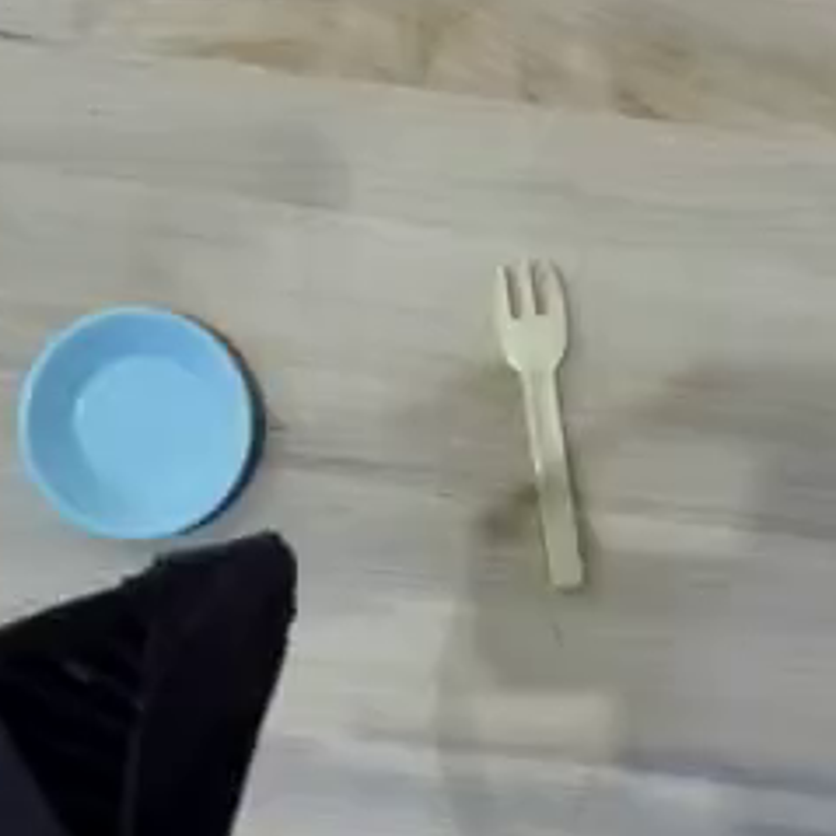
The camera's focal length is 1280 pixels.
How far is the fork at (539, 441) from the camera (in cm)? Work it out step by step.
Physical size ≈ 11.0 cm
Edges: (527, 260), (550, 581)
Size in pixels = √((550 − 527)² + (581 − 260)²) = 322 px
Depth = focal length × physical size ÷ size in pixels = 1280 × 11.0 ÷ 322 = 43.7 cm
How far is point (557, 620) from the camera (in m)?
0.44
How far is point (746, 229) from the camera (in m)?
0.44
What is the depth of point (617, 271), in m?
0.44
